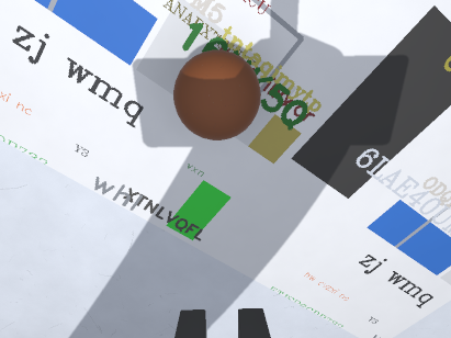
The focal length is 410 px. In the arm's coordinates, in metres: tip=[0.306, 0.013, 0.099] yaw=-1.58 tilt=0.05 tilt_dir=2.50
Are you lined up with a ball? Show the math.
Ball: at (216, 94)
Spot straight below the gripper: (225, 119)
Offset right in the image ≈ -0.006 m
Offset up in the image ≈ 0.017 m
Image right, in the arm's axes = (cos(yaw), sin(yaw)) = (cos(-1.58), sin(-1.58)) = (-0.009, -1.000)
Image up, in the arm's axes = (-sin(yaw), cos(yaw)) = (1.000, -0.009)
Move = offset right × image right + offset up × image up = -0.006 × (-0.009, -1.000) + 0.017 × (1.000, -0.009) = (0.017, 0.006) m
Target = tip + move = (0.306, 0.013) + (0.017, 0.006) = (0.323, 0.019) m
Length of the move = √(0.017² + 0.006²) = 0.018 m
Lined up (within 0.02 m)? 0.018 < 0.02, so yes
